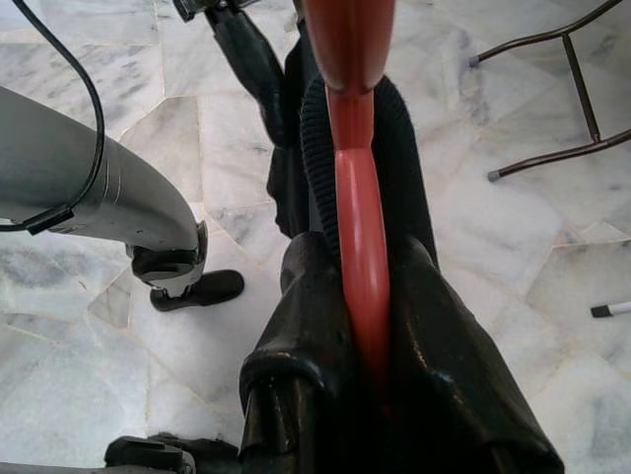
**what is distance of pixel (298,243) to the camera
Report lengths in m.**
That's 0.094 metres.

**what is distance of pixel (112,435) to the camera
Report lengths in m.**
That's 0.721 metres.

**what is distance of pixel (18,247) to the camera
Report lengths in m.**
That's 0.874 metres.

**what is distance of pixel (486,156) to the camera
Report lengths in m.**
That's 1.027 metres.

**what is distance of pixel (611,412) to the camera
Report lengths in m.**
That's 0.785 metres.

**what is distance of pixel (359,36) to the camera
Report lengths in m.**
That's 0.060 metres.

